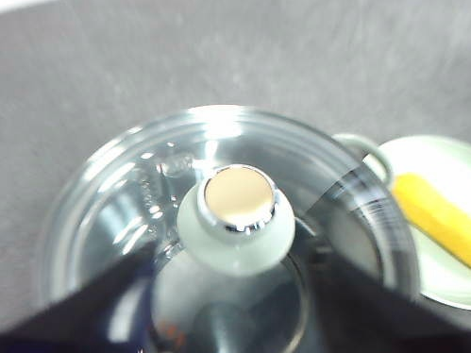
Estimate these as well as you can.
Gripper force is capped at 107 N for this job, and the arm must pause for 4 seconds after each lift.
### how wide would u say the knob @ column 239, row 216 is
~6.2 cm

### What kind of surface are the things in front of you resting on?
A plain grey surface

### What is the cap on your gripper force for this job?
My gripper force is capped at 107 N.

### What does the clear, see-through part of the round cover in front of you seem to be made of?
Clear glass

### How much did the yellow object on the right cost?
I can't tell its price from the photo.

